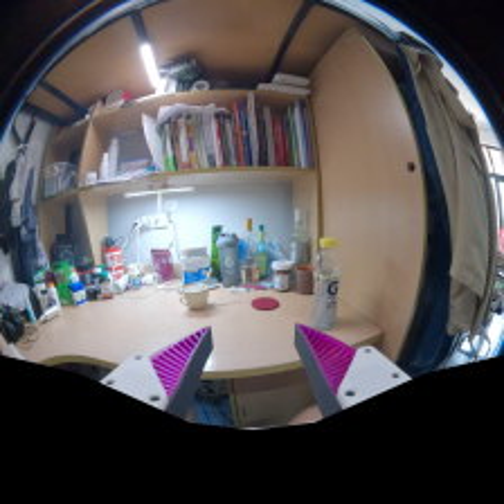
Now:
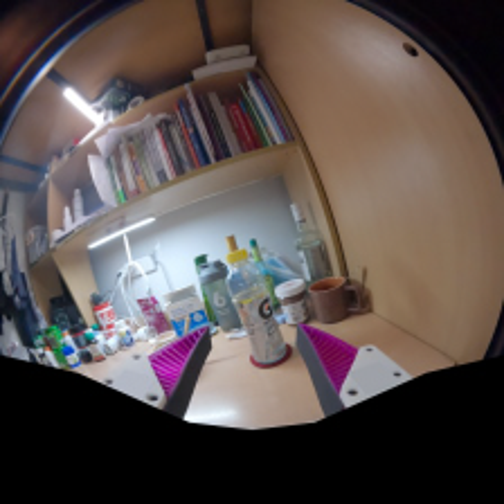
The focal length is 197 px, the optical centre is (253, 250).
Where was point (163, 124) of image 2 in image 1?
[221, 116]
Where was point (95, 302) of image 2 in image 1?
[107, 245]
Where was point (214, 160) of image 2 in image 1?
[257, 165]
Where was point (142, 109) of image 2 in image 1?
[207, 95]
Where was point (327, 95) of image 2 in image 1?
[349, 155]
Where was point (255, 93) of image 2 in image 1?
[298, 119]
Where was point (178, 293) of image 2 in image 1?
[194, 251]
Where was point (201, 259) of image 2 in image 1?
[217, 228]
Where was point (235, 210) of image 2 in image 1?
[246, 196]
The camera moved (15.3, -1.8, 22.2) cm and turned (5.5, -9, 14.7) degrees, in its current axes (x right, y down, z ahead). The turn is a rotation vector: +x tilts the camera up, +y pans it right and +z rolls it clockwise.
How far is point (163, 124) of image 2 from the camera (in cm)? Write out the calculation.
In image 1: (221, 116)
Lens distortion: too large to triangulate
Depth ≈ 51.3 cm
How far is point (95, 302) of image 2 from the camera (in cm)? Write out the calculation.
In image 1: (107, 245)
Lens distortion: too large to triangulate
Depth ≈ 65.4 cm
